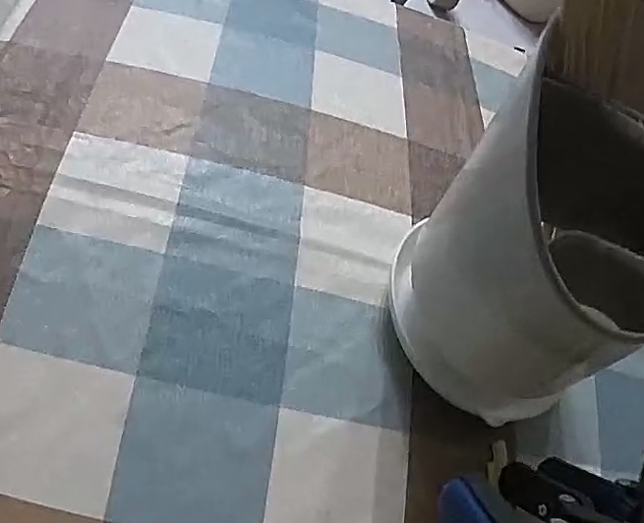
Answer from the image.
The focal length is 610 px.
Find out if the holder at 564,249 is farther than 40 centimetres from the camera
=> No
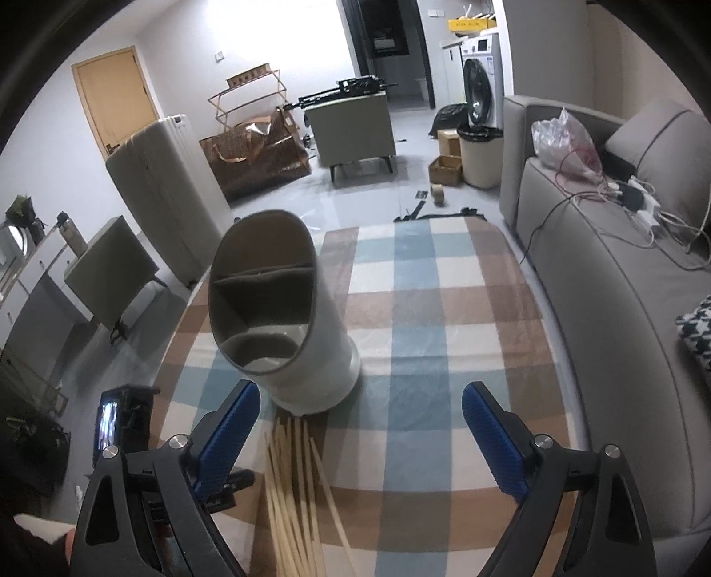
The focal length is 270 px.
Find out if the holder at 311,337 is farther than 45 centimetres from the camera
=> No
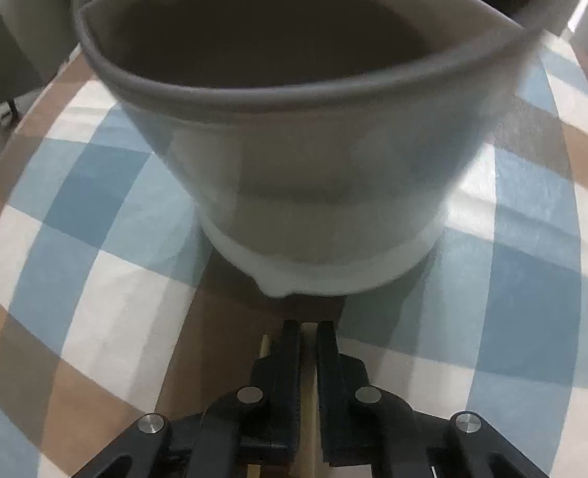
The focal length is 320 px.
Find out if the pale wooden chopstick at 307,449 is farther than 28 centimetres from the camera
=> No
